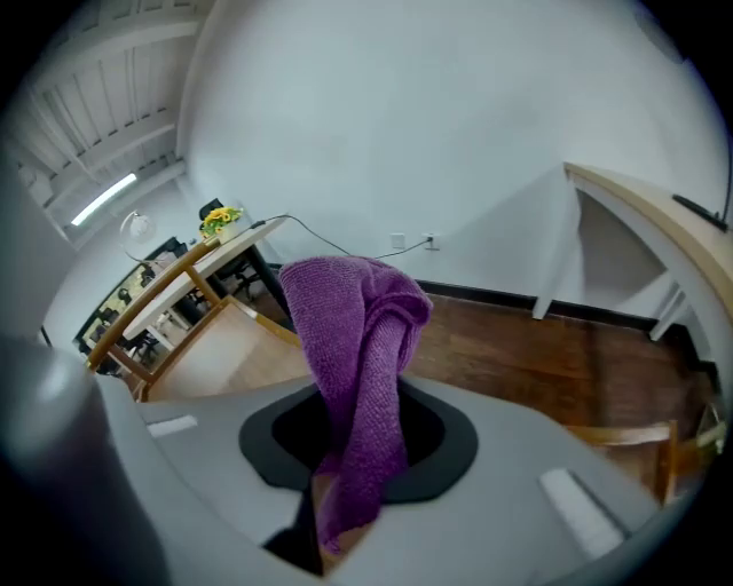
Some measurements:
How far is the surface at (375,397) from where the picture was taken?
Looking through the camera, the surface at (375,397) is about 6.8 cm away.

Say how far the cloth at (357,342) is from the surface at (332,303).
The distance from the cloth at (357,342) to the surface at (332,303) is 2.3 cm.

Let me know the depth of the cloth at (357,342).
In this image, the depth of the cloth at (357,342) is roughly 8.2 cm.

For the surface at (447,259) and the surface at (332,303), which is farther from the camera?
Out of the surface at (447,259) and the surface at (332,303), the one further from the camera is the surface at (447,259).

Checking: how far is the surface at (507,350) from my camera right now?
By my estimate, the surface at (507,350) is 63.9 cm from the camera.

